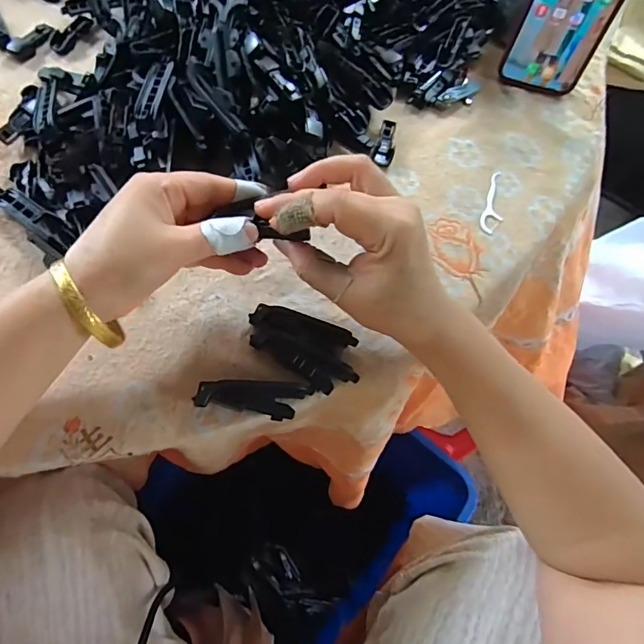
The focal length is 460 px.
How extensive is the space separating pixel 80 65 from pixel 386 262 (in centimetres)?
37.7

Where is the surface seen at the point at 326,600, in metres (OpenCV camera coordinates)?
(0.005, 0.539, 0.922)

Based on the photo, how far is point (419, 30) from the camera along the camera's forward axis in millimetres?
445

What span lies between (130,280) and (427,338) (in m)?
0.170

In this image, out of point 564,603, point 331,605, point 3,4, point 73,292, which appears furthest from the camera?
point 331,605

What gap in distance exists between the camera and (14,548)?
277 mm

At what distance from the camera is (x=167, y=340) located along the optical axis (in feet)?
1.010

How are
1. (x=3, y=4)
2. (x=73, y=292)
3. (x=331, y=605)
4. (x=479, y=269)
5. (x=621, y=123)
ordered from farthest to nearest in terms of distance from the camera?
(x=621, y=123), (x=331, y=605), (x=3, y=4), (x=479, y=269), (x=73, y=292)

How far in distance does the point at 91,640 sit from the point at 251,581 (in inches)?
24.82

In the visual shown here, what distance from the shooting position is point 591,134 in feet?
1.506

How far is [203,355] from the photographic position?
30.8 centimetres

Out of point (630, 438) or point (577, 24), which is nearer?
point (577, 24)

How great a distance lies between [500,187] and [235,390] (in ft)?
0.970

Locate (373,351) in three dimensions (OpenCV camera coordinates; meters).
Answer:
(0.034, 0.020, 0.327)

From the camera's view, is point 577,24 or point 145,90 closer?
point 145,90

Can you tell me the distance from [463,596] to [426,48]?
47.5cm

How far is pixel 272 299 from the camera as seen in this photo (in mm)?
337

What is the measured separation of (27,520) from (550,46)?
0.595 m

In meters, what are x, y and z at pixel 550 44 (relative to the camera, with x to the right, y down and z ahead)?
(0.219, -0.270, 0.450)

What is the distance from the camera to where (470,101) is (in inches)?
18.04

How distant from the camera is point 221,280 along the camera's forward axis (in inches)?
13.02

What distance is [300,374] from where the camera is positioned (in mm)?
305

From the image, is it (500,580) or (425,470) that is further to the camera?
(425,470)
